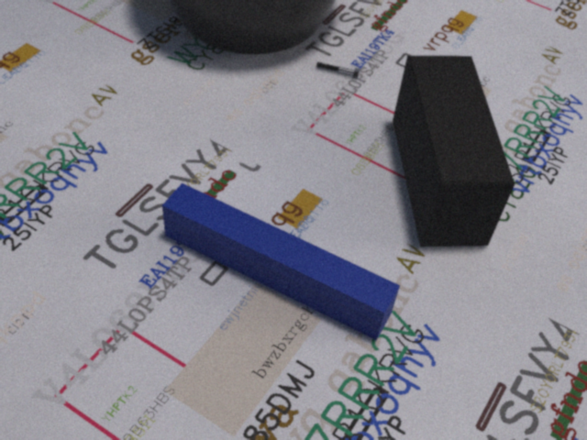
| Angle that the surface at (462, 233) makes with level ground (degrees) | 90 |
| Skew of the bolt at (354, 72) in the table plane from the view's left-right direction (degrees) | 16 |
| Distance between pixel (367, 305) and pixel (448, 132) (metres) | 0.085 |
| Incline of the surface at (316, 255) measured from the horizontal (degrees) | 0 |
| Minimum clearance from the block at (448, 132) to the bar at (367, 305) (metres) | 0.038 |
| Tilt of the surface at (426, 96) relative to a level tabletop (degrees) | 0 |
